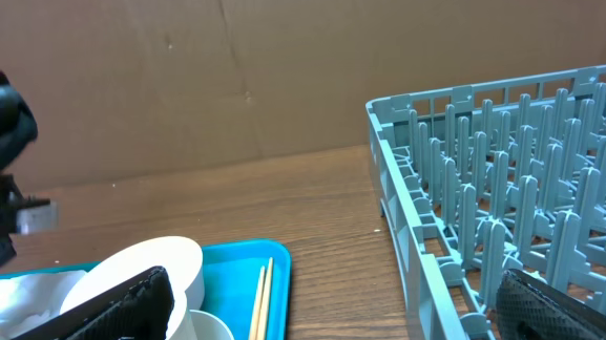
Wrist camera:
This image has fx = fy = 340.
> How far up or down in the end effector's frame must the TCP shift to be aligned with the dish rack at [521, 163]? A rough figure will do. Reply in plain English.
It's 9 centimetres down.
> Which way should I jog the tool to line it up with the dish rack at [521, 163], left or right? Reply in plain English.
Should be right.
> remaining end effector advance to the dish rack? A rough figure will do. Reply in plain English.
About 27 centimetres, forward only.
